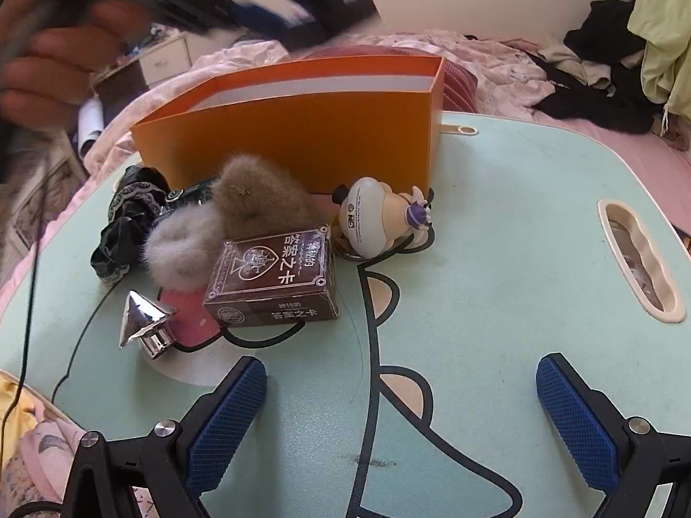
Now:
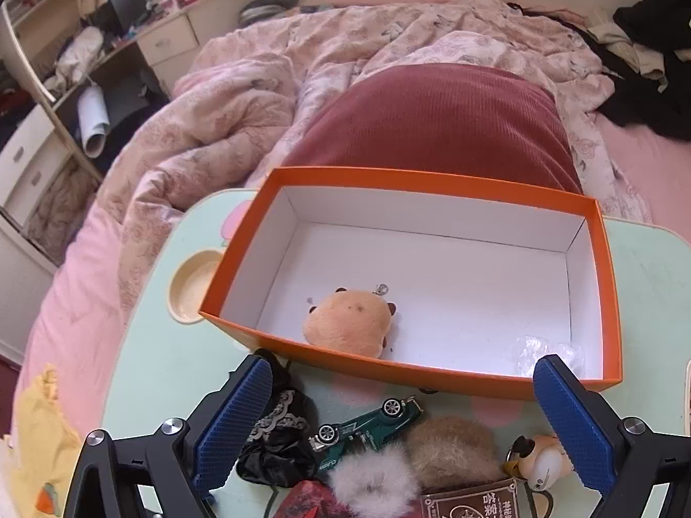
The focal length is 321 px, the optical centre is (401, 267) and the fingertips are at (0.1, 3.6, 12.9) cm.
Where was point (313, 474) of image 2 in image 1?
[144, 241]
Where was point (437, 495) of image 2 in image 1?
[239, 238]
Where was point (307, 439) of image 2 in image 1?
[155, 216]
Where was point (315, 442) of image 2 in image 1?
[160, 212]
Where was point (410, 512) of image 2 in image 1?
[204, 258]
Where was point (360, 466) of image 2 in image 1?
[176, 215]
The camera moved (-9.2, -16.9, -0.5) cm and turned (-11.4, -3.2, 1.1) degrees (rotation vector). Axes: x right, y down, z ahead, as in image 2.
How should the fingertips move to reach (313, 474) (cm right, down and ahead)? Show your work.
Same point in image 1: (144, 241)
Lens distortion: too large to triangulate
Depth ≈ 15.3 cm
Right of the camera ≈ -5.1 cm
Down from the camera ≈ 12.1 cm
From the fingertips = (right, down, depth) - fingertips = (-5.1, 12.1, 15.3) - (0.1, 3.6, 12.9) = (-5.2, 8.5, 2.4) cm
If I closed now, would that point be between the fingertips? no
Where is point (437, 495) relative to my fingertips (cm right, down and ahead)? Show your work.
Same point in image 1: (239, 238)
Lens distortion: too large to triangulate
Depth ≈ 14.5 cm
Right of the camera ≈ 2.0 cm
Down from the camera ≈ 12.8 cm
From the fingertips = (right, down, depth) - fingertips = (2.0, 12.8, 14.5) - (0.1, 3.6, 12.9) = (1.9, 9.2, 1.6) cm
If I closed now, would that point be between the fingertips? no
